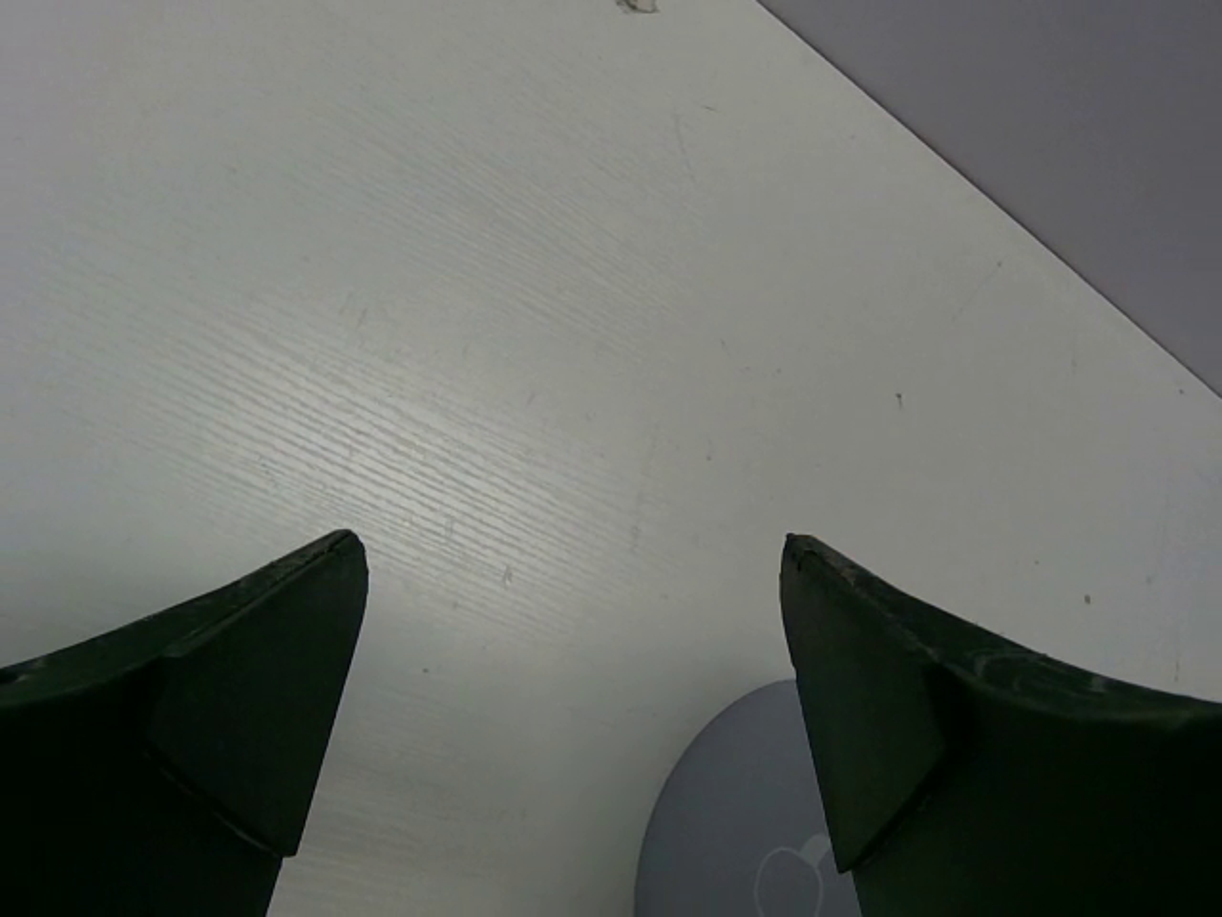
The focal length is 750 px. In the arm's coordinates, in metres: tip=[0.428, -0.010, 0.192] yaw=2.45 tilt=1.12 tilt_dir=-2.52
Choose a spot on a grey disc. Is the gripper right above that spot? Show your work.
Grey disc: pixel (736, 845)
Spot straight below the gripper: (384, 573)
Error right in the picture ≈ 0.123 m
Error up in the picture ≈ -0.102 m
Picture right, in the arm's axes = (cos(yaw), sin(yaw)) = (cos(2.45), sin(2.45)) = (-0.770, 0.638)
Picture up, in the arm's axes = (-sin(yaw), cos(yaw)) = (-0.638, -0.770)
Move = error right × picture right + error up × picture up = 0.123 × (-0.770, 0.638) + (-0.102) × (-0.638, -0.770) = (-0.030, 0.157) m
New position = tip + move = (0.428, -0.010) + (-0.030, 0.157) = (0.398, 0.147) m
Length of the move = √((-0.030)² + 0.157²) = 0.160 m
Lined up (within 0.02 m)? 0.160 ≥ 0.02, so no
